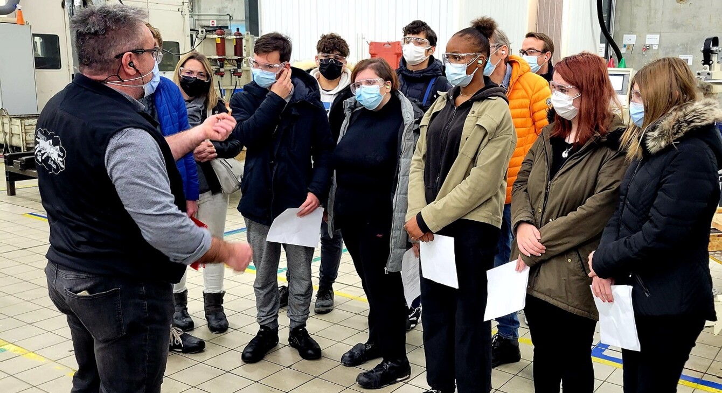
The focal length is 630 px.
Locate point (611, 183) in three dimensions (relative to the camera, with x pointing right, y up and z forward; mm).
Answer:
(923, 47, 2322)

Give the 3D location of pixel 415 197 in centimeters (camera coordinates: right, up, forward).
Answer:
(24, 0, 281)

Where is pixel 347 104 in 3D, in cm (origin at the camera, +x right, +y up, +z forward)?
(-7, 48, 327)

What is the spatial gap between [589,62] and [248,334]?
97.6 inches

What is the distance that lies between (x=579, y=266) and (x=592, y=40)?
328 inches

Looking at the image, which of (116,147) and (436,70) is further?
(436,70)

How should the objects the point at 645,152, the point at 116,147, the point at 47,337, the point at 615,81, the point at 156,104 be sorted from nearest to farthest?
the point at 116,147, the point at 645,152, the point at 156,104, the point at 47,337, the point at 615,81

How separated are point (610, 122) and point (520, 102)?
911 millimetres

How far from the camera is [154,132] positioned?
73.7 inches

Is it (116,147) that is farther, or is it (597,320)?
(597,320)

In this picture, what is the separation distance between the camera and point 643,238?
2.07 m

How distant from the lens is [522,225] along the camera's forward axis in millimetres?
2521

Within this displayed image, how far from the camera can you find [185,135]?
2.26 metres

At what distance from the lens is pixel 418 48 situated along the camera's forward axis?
3.77 m

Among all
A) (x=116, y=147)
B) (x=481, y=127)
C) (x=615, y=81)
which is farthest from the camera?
(x=615, y=81)

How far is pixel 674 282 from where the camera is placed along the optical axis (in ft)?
6.85

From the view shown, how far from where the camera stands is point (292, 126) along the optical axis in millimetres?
3344

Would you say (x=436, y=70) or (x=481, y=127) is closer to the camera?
(x=481, y=127)

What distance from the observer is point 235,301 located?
4379 millimetres

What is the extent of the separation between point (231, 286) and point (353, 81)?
85.5 inches

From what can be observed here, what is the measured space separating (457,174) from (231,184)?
1522 mm

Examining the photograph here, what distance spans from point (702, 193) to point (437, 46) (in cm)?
684

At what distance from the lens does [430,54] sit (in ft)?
12.6
